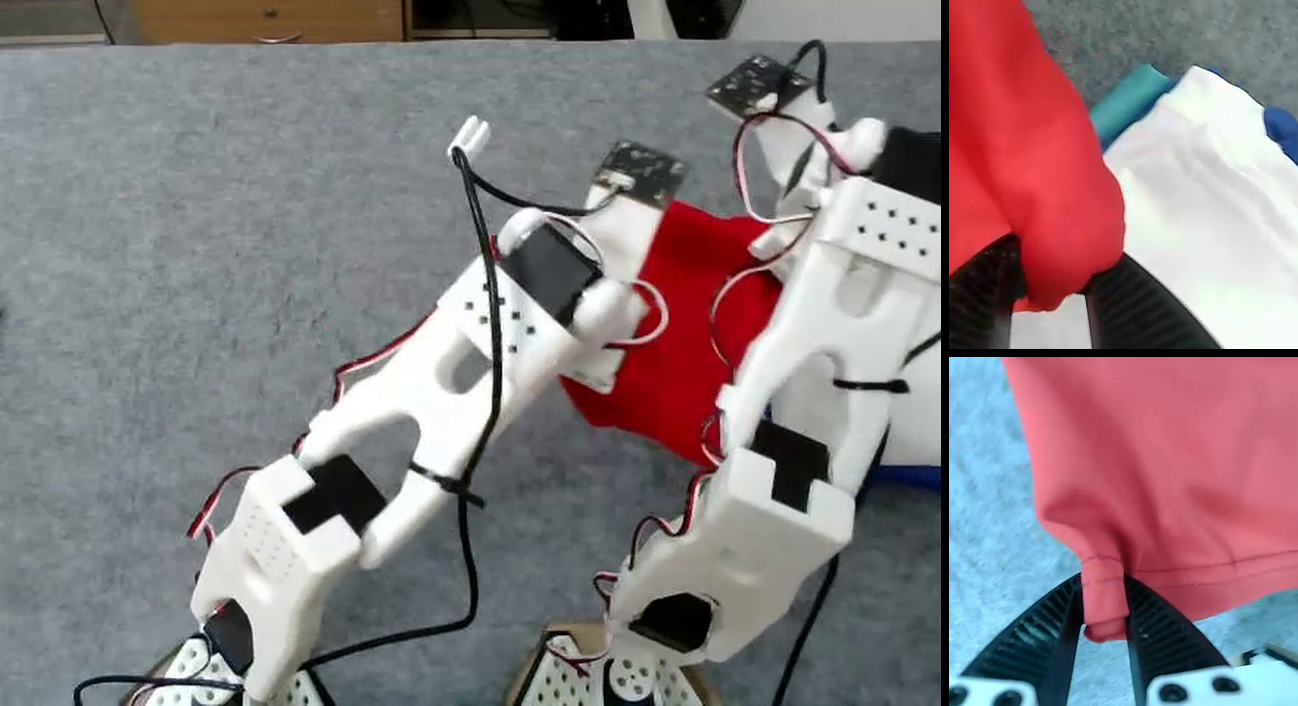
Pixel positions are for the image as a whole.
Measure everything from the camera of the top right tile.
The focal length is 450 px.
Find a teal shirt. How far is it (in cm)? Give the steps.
Pixel: (1128, 98)
Edge pixels: (1114, 87), (1141, 117)
Size in pixels = sqrt((1141 - 1114)**2 + (117 - 87)**2) = 40 px
Actual size ~ 2.1 cm
Distance = focal length * actual size / size in pixels = 450 * 2.1 / 40 = 23.6 cm
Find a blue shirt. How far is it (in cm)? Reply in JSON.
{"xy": [1289, 131], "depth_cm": 23.6}
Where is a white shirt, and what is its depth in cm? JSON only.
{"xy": [1236, 247], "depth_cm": 23.0}
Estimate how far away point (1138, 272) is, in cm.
10.9
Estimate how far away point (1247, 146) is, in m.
0.216
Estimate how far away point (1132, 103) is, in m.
0.230
